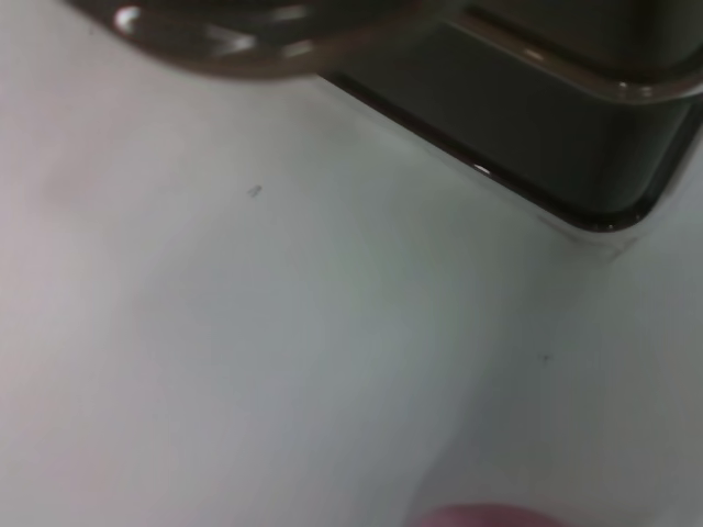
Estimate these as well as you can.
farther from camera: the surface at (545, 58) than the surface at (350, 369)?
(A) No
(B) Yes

A

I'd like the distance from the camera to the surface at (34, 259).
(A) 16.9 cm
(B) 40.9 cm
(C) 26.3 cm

C

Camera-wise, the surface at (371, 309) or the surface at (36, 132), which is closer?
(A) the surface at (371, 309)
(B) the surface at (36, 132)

A

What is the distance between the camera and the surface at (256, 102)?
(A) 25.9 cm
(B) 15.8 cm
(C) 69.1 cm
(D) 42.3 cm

A

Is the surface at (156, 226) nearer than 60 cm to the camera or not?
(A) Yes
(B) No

A

